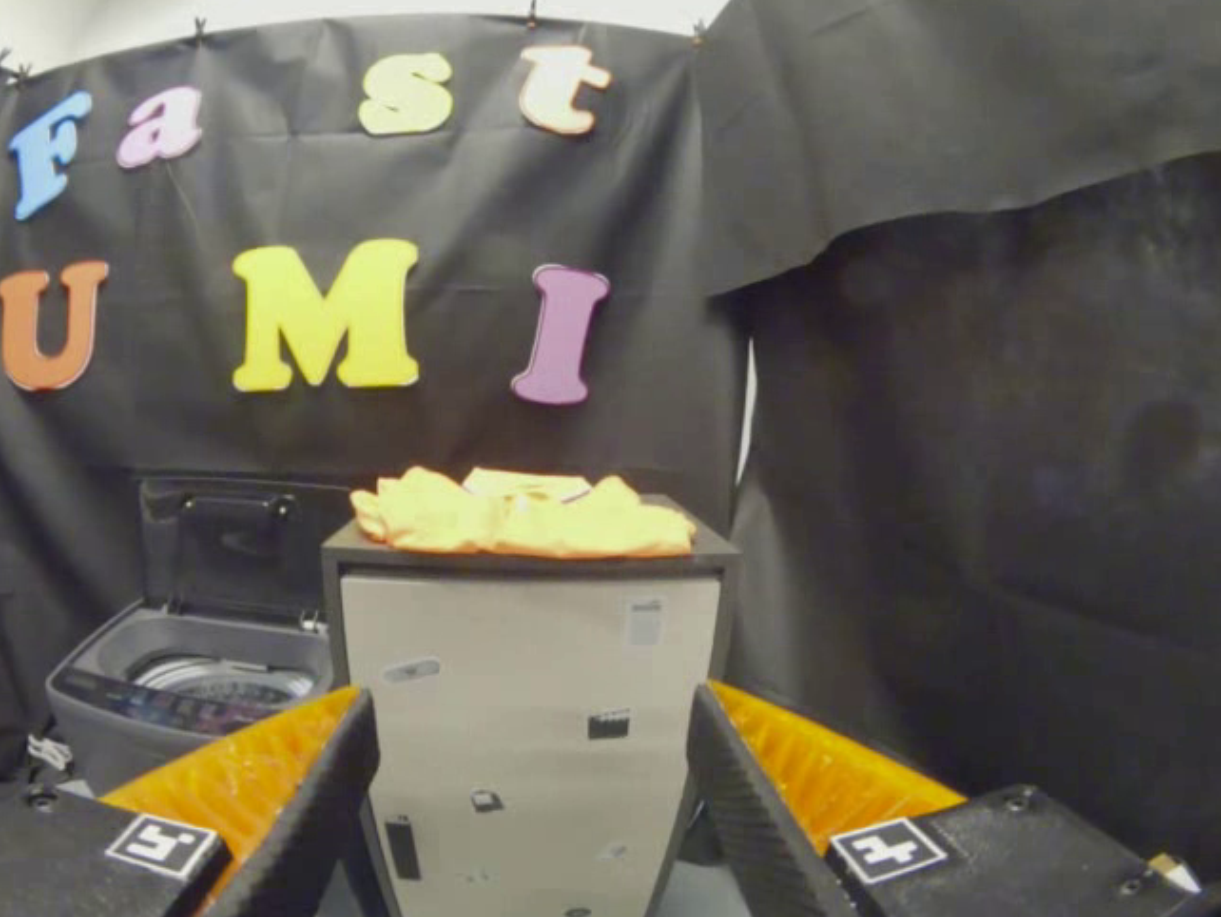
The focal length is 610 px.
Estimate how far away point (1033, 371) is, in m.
0.466
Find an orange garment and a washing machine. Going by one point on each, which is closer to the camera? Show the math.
Orange garment: pixel (525, 516), depth ≈ 61.9 cm
Washing machine: pixel (204, 659), depth ≈ 78.7 cm
Comparison: 61.9 < 78.7
Answer: orange garment
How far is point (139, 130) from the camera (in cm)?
90.3
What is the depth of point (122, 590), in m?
1.073
